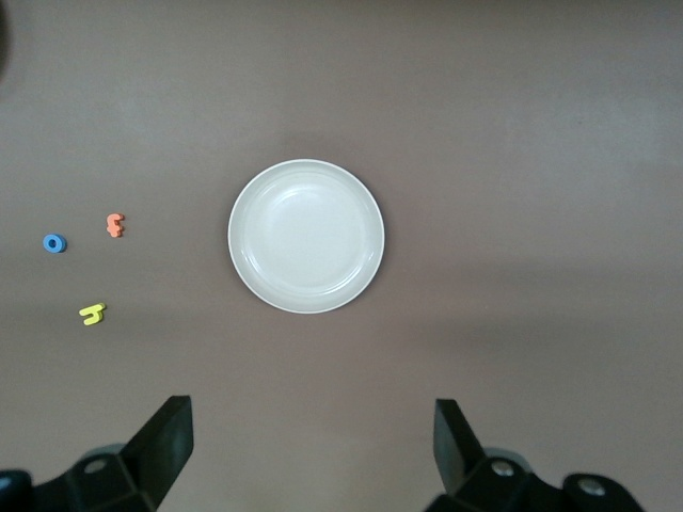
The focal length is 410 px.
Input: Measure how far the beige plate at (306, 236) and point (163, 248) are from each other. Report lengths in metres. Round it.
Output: Around 0.19 m
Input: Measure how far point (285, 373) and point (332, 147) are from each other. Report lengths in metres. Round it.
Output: Around 0.32 m
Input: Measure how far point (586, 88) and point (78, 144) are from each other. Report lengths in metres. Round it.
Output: Around 0.65 m
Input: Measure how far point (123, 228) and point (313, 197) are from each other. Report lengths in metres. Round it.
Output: Around 0.26 m
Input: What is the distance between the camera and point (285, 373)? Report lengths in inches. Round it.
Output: Around 23 in
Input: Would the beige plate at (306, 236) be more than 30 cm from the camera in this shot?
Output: Yes
